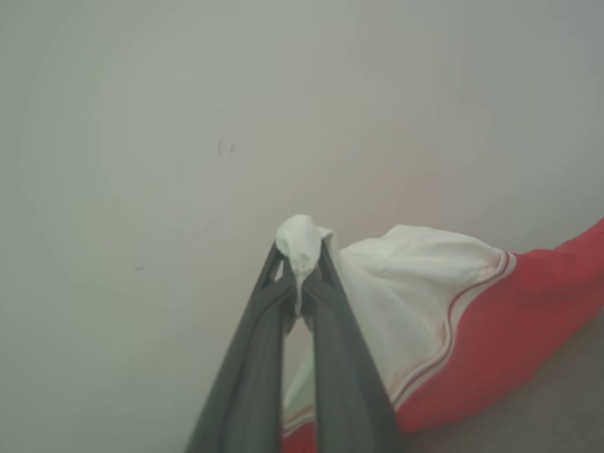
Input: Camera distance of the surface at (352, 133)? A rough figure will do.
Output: 0.34 metres
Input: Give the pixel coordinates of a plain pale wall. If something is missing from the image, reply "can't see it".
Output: (163, 126)
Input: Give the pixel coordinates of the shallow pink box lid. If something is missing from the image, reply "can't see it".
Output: can't see it
